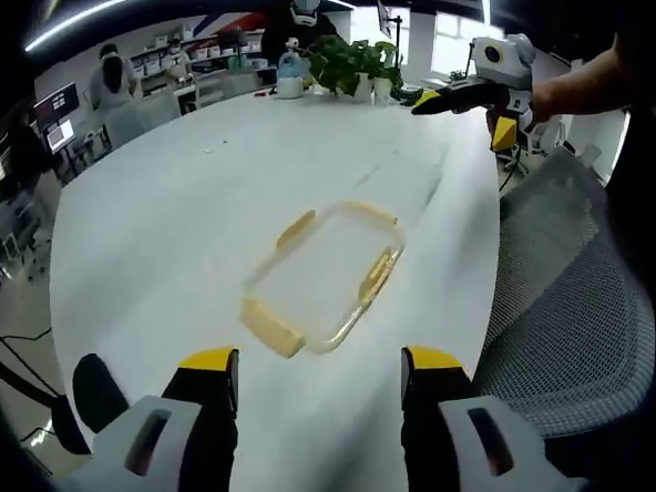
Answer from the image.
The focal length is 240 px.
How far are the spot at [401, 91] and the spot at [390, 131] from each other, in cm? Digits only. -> 56.7
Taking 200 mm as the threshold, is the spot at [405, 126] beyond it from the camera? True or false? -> true
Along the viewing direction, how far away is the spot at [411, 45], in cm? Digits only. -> 363.7
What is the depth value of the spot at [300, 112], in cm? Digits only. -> 66.2
